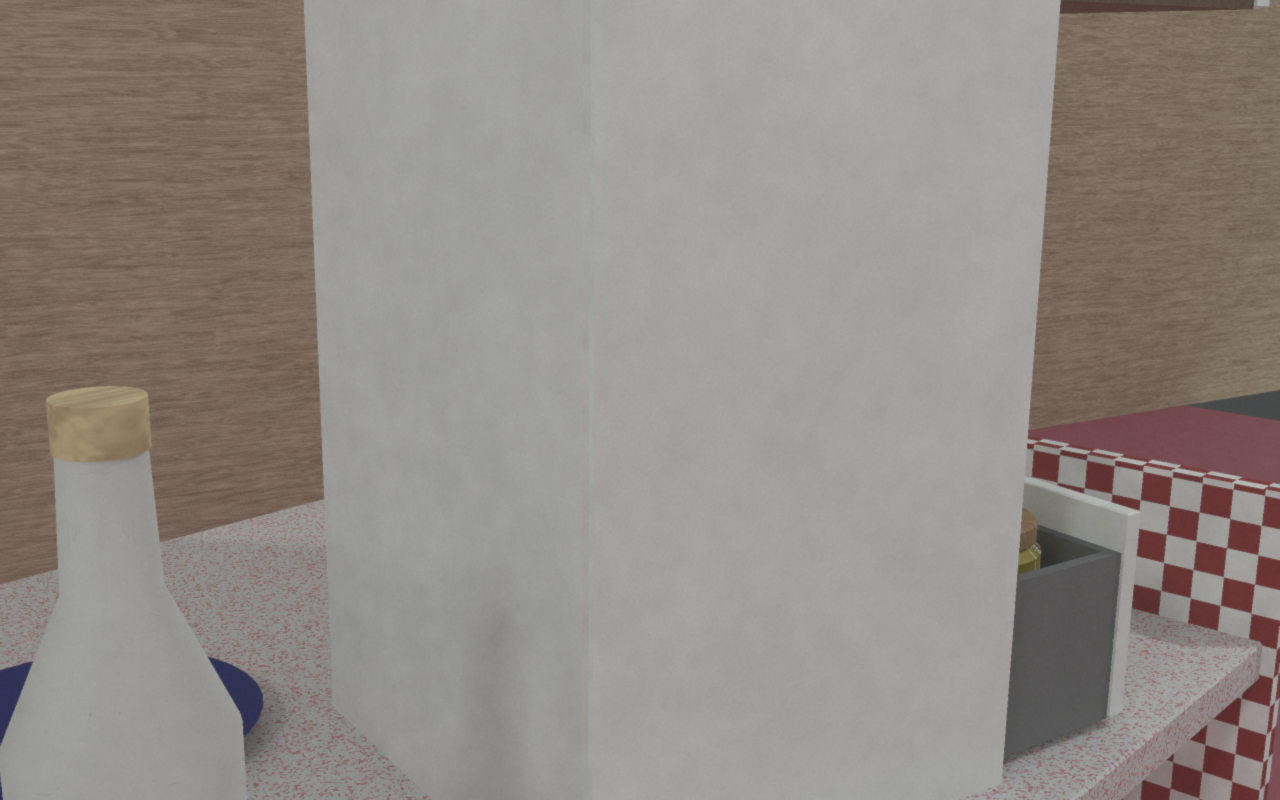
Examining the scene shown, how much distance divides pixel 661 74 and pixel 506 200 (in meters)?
0.097

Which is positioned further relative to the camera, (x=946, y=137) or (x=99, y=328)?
(x=99, y=328)

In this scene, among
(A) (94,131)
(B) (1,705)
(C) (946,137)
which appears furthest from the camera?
(A) (94,131)

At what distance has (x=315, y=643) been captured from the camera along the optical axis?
3.355 ft

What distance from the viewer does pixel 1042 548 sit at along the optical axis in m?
0.920

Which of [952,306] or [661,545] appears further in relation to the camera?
[952,306]

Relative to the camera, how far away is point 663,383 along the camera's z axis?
641mm

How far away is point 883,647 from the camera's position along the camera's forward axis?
2.481 ft

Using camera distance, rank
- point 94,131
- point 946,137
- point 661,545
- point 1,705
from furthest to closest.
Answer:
point 94,131 → point 1,705 → point 946,137 → point 661,545

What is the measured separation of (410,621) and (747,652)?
208 millimetres

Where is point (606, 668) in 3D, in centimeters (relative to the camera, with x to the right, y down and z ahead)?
(-1.5, 12.2, 65.5)

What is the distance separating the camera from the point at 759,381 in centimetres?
67.2

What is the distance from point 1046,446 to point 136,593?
0.827 m

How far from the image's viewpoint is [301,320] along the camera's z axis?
11.092ft

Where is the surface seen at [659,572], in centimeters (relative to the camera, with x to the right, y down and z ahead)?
(0.9, 7.9, 66.1)

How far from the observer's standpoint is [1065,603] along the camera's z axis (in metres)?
0.857

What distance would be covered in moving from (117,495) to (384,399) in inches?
13.88

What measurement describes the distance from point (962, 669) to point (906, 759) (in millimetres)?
58

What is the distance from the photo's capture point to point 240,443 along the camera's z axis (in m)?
3.368

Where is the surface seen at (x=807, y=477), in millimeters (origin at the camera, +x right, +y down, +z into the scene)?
(81, 38, 702)

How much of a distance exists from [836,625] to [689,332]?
0.187 metres

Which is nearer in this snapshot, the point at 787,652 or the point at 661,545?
the point at 661,545

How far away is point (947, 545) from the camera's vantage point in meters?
0.769
